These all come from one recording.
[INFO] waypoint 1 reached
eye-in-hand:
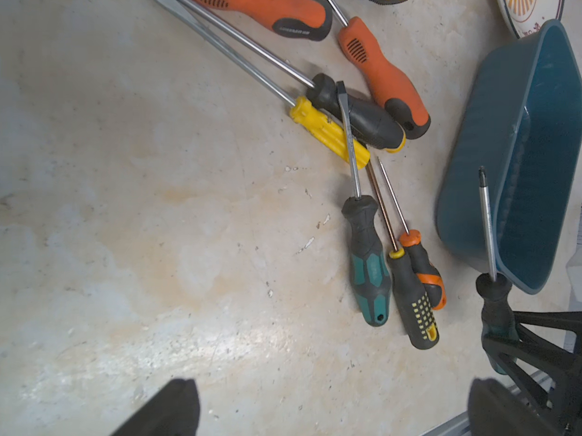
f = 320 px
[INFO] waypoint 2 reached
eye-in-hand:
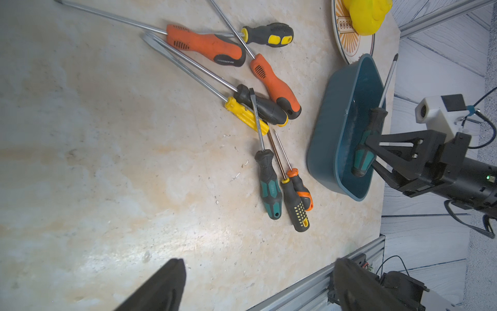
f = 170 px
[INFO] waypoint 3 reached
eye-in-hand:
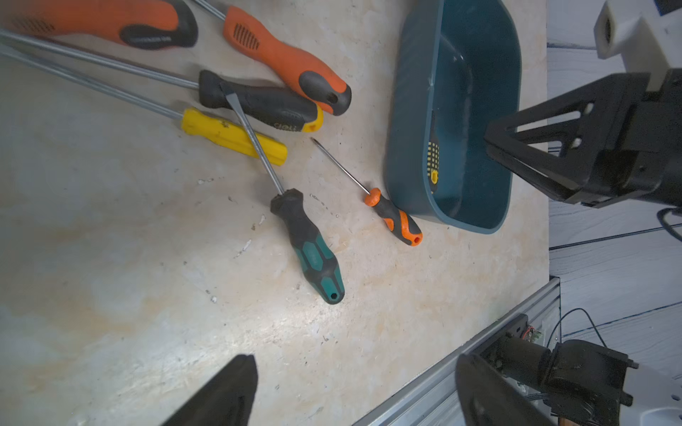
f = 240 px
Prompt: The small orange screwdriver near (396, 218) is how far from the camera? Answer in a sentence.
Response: The z-distance from the camera to the small orange screwdriver near (396, 218) is 24.3 centimeters.

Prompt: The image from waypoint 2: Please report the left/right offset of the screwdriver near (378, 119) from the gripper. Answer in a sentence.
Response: The lateral offset of the screwdriver near (378, 119) from the gripper fingertips is 20.6 centimeters right.

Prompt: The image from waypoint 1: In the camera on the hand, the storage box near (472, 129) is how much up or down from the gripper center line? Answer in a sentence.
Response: In the gripper's frame, the storage box near (472, 129) sits relative to its pointing line, up or down, at 1.3 centimeters up.

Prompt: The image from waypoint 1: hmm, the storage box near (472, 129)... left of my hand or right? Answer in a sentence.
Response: With respect to the fingers, the storage box near (472, 129) is located on the right.

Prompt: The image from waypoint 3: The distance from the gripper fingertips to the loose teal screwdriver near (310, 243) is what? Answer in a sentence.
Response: The Euclidean distance from the gripper fingertips to the loose teal screwdriver near (310, 243) is 10.0 centimeters.

